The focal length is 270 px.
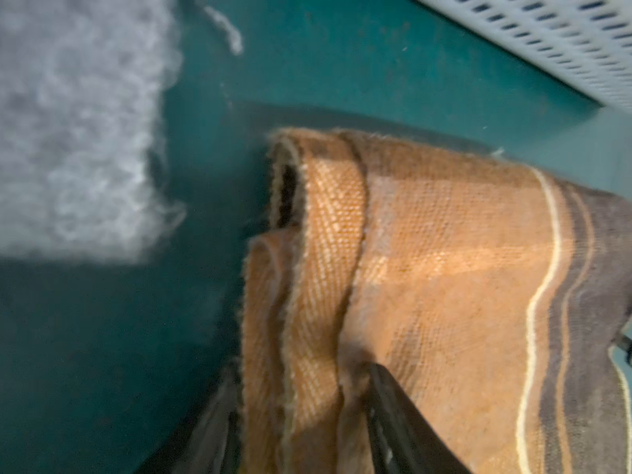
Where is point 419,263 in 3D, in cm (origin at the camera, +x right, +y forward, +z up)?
(3.7, 9.7, -0.9)

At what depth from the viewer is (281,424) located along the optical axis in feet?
0.266

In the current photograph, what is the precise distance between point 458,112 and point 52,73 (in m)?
0.154

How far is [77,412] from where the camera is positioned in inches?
2.85

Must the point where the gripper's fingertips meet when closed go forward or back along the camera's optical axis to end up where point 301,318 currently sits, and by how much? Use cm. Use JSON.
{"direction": "back", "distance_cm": 1.8}

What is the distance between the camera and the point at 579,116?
0.636ft

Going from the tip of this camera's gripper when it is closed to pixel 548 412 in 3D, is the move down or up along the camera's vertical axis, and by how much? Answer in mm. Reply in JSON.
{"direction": "down", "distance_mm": 47}

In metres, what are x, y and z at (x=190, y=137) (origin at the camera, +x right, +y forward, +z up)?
(-0.038, 0.078, 0.028)

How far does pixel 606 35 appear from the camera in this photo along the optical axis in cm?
11.4

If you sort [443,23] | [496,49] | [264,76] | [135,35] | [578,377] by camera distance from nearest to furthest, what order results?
[135,35], [264,76], [443,23], [496,49], [578,377]

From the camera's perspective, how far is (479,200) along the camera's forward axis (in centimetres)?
10.6

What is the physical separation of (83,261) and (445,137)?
14.9 cm

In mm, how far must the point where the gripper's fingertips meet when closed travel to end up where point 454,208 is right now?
81

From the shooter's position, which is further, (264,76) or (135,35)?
(264,76)

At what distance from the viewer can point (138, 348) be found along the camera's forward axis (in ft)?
0.255

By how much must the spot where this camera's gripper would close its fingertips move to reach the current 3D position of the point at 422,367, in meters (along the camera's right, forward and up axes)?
(0.046, 0.011, 0.001)

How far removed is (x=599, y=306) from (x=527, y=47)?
148 millimetres

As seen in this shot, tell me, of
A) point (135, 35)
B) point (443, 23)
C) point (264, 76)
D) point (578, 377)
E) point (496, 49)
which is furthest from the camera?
point (578, 377)

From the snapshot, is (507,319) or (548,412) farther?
(548,412)

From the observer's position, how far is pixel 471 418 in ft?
0.414

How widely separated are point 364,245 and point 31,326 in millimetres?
92

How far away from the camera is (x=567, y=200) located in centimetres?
13.5

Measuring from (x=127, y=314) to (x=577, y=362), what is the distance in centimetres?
24.0

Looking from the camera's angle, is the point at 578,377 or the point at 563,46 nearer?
the point at 563,46

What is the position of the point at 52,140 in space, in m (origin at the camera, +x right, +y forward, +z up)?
(-0.063, 0.060, 0.022)

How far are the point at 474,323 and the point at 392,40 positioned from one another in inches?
4.67

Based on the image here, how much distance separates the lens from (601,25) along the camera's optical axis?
0.353 ft
